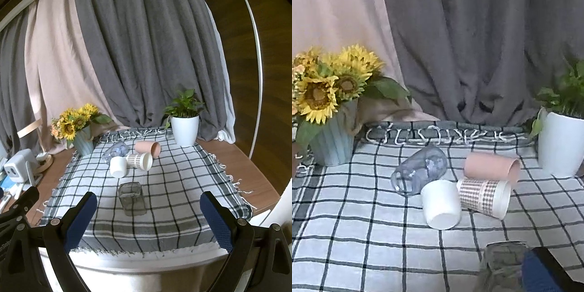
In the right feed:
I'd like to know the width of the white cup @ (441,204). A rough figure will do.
0.06 meters.

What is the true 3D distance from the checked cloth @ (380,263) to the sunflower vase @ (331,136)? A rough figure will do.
0.33 meters.

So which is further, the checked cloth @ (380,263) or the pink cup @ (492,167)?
The pink cup.

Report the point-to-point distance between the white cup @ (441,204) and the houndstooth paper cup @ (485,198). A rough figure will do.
0.08 meters.

